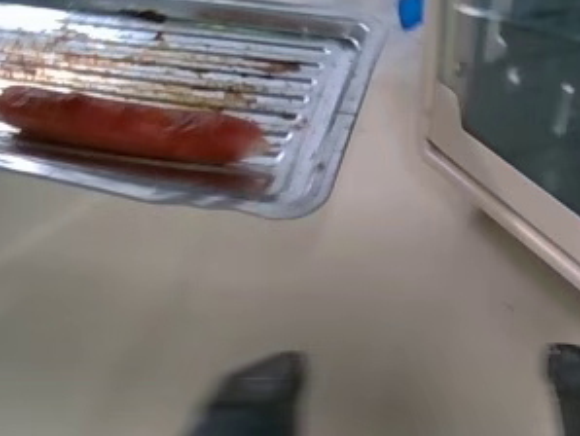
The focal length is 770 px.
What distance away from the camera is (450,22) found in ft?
1.07

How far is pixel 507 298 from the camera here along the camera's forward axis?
1.044ft

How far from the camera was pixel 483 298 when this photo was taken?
320mm

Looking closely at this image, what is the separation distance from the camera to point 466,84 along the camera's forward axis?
13.14 inches

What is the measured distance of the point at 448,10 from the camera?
32.4 centimetres

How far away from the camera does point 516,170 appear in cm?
31.9

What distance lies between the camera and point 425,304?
319 mm

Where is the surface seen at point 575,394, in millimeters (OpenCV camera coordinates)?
(32, 20, 83)

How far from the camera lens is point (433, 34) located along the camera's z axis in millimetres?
328

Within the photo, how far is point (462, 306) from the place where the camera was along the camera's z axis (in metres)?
0.32

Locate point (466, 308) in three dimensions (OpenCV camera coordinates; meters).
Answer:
(0.074, 0.038, 0.314)
